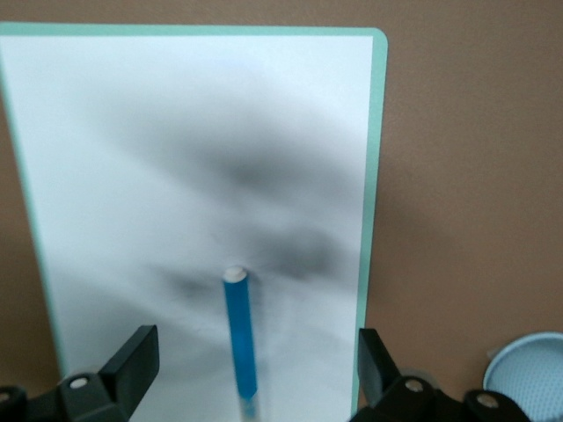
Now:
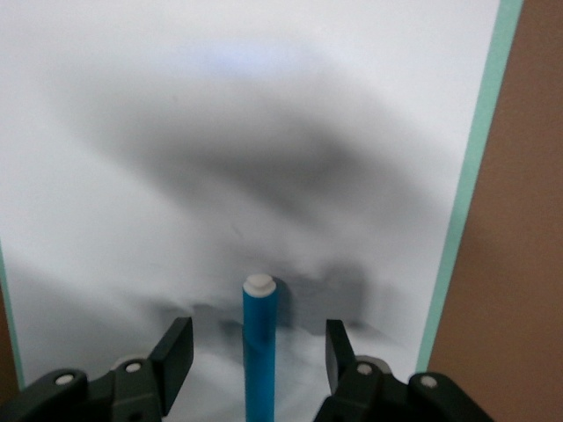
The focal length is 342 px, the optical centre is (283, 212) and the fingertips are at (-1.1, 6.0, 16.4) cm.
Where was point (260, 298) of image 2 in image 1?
[236, 283]
